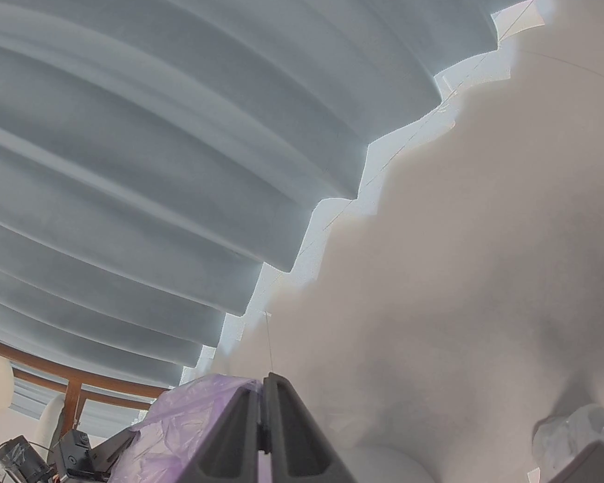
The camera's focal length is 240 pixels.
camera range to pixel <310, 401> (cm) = 36
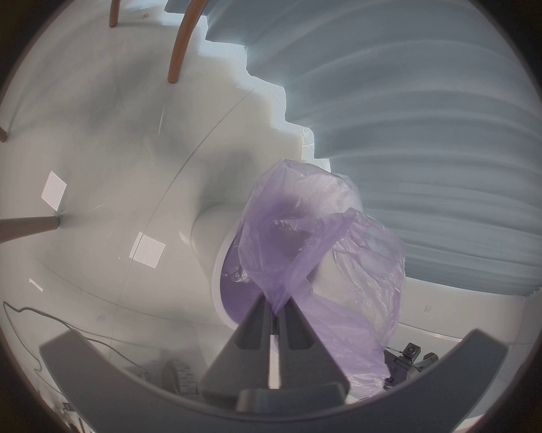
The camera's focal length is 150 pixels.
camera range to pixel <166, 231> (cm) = 29
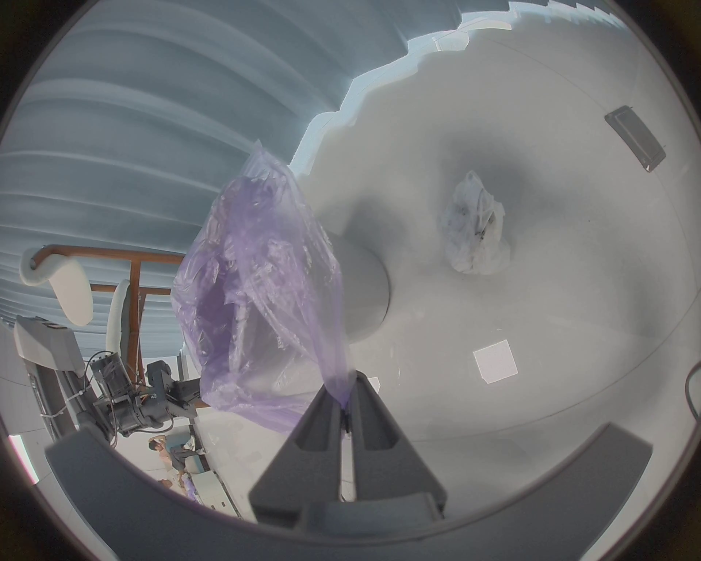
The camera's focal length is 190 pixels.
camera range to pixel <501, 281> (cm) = 21
